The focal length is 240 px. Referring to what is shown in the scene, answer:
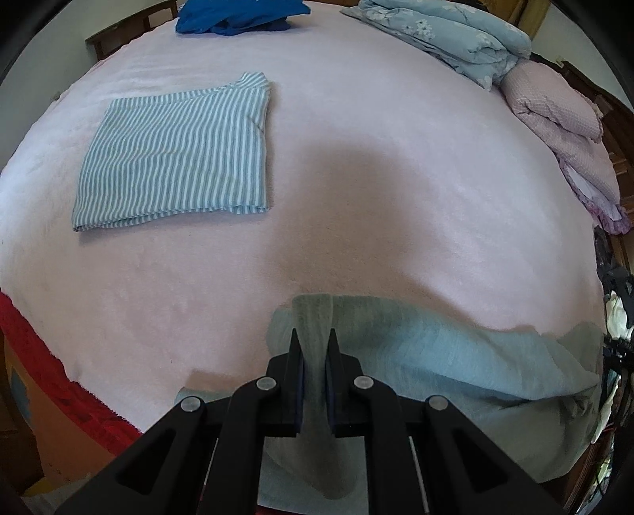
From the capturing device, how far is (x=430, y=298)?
0.178 m

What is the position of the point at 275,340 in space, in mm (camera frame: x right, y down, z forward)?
(-20, 42, 147)

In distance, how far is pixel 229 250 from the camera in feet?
0.556

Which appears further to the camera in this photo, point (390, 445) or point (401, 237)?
point (401, 237)

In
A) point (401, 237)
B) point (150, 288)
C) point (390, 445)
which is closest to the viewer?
point (390, 445)

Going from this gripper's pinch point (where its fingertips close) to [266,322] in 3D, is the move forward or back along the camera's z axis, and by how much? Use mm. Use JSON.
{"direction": "forward", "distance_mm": 28}

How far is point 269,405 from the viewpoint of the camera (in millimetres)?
62

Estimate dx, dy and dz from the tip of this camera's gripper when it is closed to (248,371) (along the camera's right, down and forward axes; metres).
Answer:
(-0.039, 0.030, 0.017)

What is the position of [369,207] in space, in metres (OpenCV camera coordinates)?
(0.051, -0.055, 0.195)

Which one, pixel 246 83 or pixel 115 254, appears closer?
pixel 115 254

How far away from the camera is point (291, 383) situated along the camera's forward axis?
7.6cm

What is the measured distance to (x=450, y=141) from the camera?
24.9cm

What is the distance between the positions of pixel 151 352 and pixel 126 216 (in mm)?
111

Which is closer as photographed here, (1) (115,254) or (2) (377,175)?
(1) (115,254)

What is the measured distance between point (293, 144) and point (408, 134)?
5.62 inches

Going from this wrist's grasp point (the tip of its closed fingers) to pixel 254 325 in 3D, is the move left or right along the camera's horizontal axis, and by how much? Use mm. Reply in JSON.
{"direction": "left", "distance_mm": 36}

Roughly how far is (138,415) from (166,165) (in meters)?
0.198

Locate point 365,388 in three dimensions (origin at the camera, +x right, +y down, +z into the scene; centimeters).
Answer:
(1.7, 3.4, 6.5)

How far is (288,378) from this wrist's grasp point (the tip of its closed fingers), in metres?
0.054

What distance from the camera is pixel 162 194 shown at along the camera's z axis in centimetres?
15.8

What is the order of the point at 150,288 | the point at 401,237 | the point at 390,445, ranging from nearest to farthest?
the point at 390,445
the point at 150,288
the point at 401,237

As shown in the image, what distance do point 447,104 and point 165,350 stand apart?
50.6 cm

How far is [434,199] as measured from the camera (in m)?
0.210

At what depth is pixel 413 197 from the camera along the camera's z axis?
0.674ft

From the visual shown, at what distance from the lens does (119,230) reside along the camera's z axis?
16.1 centimetres

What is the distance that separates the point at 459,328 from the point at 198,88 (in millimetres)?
386
